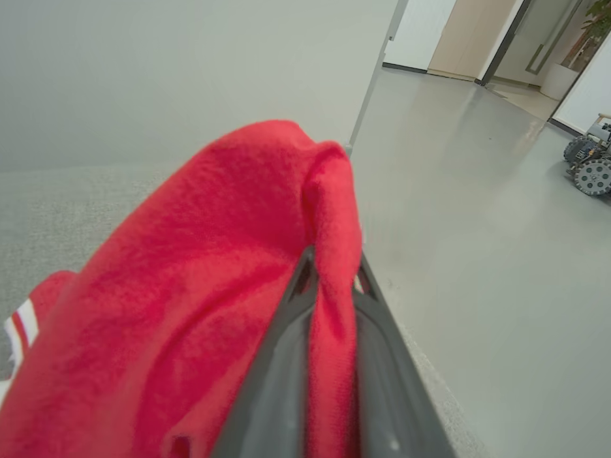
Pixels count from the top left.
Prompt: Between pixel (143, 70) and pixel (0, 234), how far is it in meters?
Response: approximately 0.388 m

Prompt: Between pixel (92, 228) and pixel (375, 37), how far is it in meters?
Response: approximately 0.676 m

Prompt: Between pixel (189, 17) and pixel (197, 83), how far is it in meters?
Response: approximately 0.104 m

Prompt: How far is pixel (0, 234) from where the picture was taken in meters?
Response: approximately 0.242 m

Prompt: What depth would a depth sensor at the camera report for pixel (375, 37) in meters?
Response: approximately 0.688 m

